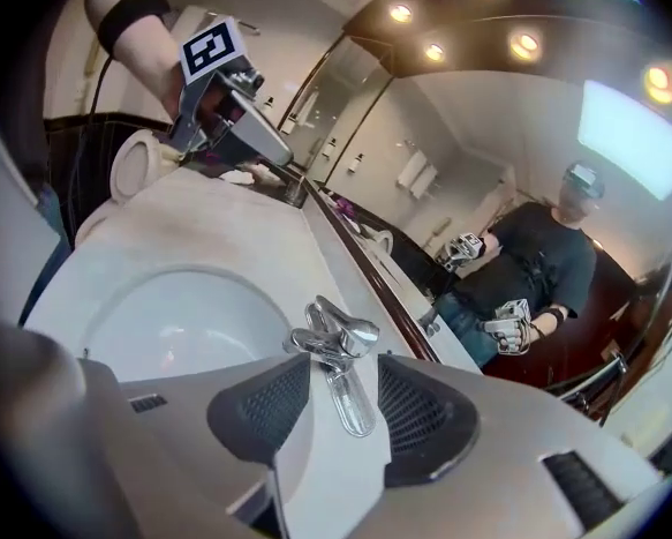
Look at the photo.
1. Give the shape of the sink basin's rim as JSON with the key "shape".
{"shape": "rounded"}
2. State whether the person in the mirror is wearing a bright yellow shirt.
No, the person's shirt is dark.
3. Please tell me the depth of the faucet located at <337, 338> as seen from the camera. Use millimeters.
260 millimeters.
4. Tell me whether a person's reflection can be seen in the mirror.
Yes, it can.
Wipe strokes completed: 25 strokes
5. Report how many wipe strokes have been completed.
25 strokes
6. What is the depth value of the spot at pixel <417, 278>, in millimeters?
1797 millimeters.
